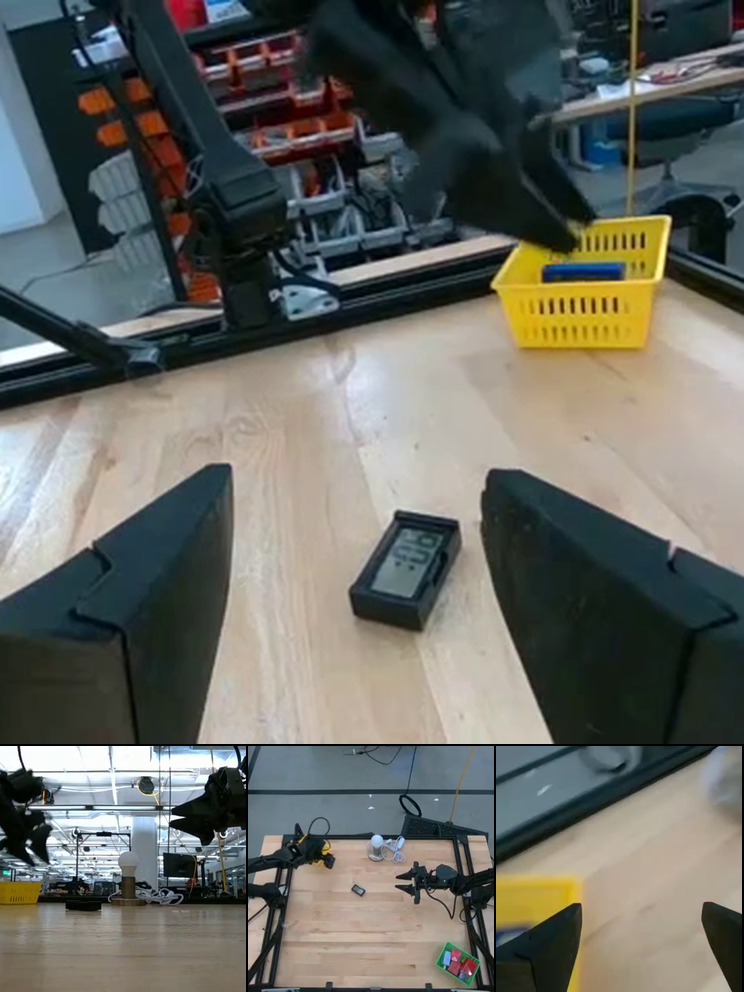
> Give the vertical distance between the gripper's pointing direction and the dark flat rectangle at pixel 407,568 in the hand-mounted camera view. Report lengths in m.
0.141 meters down
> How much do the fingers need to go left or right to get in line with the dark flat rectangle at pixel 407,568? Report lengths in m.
0.045 meters right
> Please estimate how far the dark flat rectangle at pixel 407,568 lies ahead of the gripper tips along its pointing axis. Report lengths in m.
Around 0.170 meters
